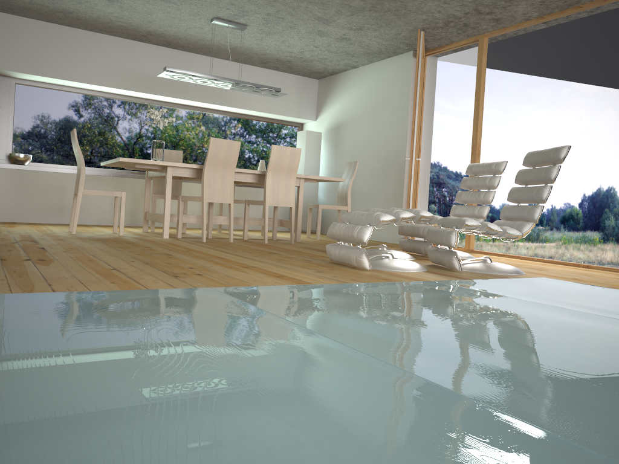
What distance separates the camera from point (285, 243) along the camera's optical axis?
5721mm

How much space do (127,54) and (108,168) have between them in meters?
1.56

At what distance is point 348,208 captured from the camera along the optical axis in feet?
22.1

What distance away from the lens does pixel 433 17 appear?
5566 millimetres

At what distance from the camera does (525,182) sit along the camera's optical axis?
4275 mm

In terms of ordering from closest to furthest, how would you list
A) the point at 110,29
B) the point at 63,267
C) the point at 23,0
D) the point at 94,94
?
the point at 63,267, the point at 23,0, the point at 110,29, the point at 94,94

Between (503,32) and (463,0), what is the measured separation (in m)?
0.93

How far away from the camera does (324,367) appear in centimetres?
136

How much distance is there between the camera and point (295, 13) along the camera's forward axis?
5.70m

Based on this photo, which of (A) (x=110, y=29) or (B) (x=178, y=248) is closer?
(B) (x=178, y=248)

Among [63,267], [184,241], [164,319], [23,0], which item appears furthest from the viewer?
[23,0]

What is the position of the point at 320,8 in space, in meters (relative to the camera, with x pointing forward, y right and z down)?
(5.52, 0.12, -2.14)

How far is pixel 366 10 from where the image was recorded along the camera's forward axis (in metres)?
5.50

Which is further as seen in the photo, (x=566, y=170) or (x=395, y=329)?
(x=566, y=170)

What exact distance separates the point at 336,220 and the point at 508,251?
2948 millimetres

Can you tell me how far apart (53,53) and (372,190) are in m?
4.39

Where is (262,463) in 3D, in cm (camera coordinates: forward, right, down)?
(84, -7, 39)

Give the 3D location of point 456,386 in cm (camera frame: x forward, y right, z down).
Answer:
(128, 35, 41)

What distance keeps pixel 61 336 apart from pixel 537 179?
359 centimetres

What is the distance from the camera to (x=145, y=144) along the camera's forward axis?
7.64m

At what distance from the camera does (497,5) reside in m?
5.16

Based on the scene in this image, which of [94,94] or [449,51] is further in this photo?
[94,94]

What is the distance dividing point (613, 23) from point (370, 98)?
128 inches
